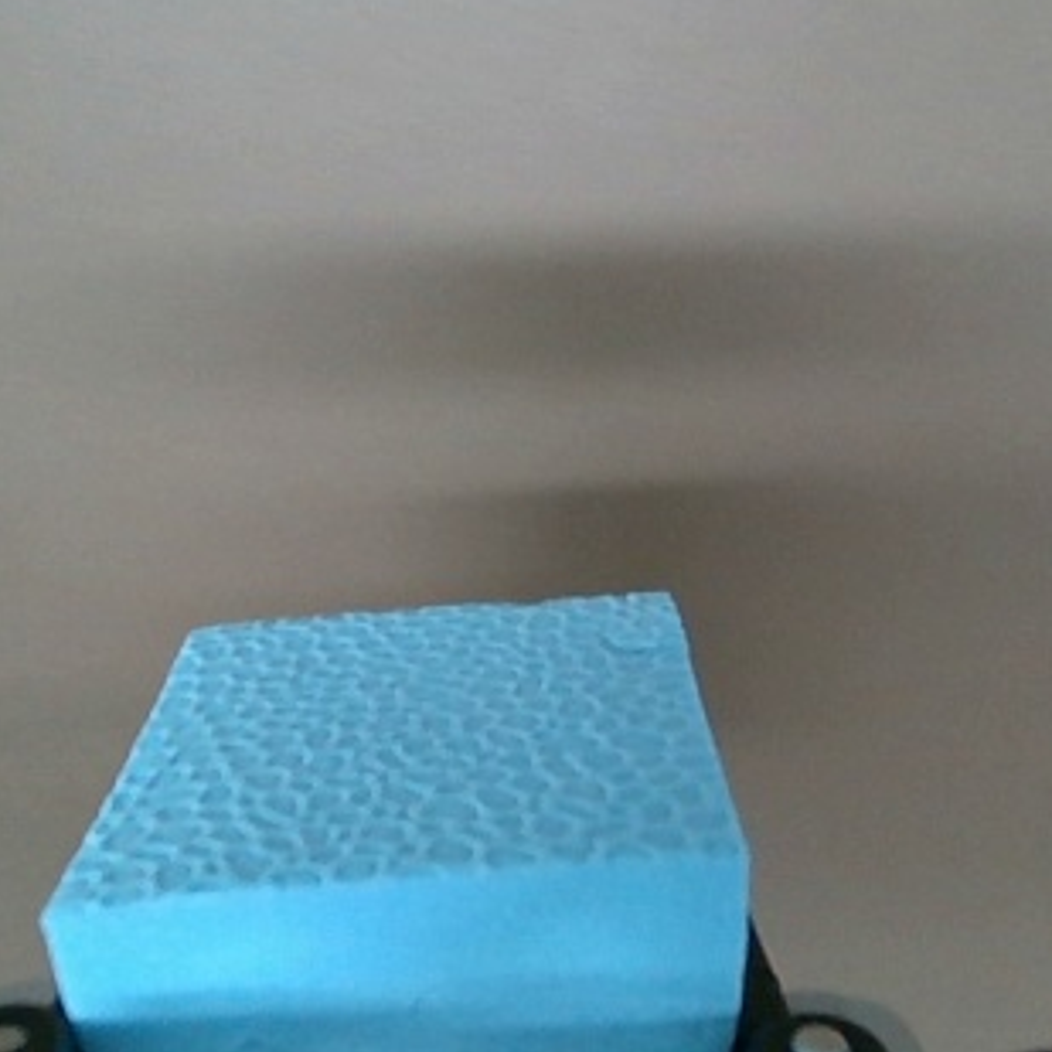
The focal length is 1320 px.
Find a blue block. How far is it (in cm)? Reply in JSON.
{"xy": [393, 920], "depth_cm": 11.6}
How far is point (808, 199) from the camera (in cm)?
28.4
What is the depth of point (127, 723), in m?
0.319
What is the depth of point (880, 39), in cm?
27.6
